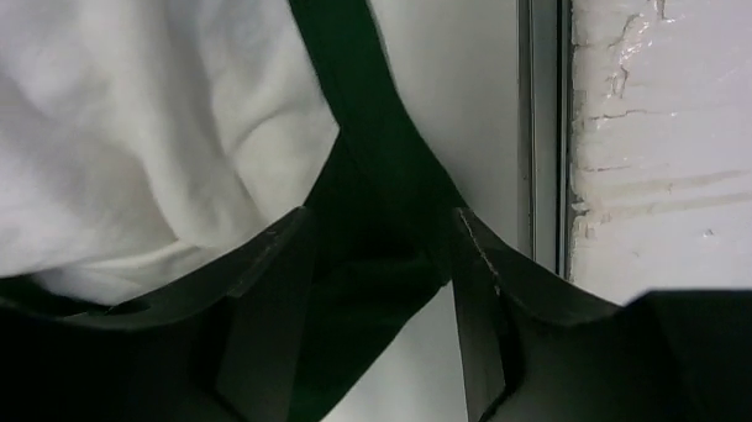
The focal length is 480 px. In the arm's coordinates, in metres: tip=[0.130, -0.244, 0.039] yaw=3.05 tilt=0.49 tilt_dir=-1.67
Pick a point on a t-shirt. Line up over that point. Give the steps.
T-shirt: pixel (359, 84)
Where the gripper would land: (381, 184)
Offset right in the image ≈ -0.007 m
Offset up in the image ≈ 0.034 m
Image right, in the arm's axes = (cos(yaw), sin(yaw)) = (cos(3.05), sin(3.05)) = (-0.996, 0.091)
Image up, in the arm's axes = (-sin(yaw), cos(yaw)) = (-0.091, -0.996)
Move = offset right × image right + offset up × image up = -0.007 × (-0.996, 0.091) + 0.034 × (-0.091, -0.996) = (0.004, -0.035) m
Goal = tip + move = (0.130, -0.244) + (0.004, -0.035) = (0.134, -0.279) m
Length of the move = √(0.004² + (-0.035)²) = 0.035 m
Already lined up (within 0.02 m)? 0.035 ≥ 0.02, so no
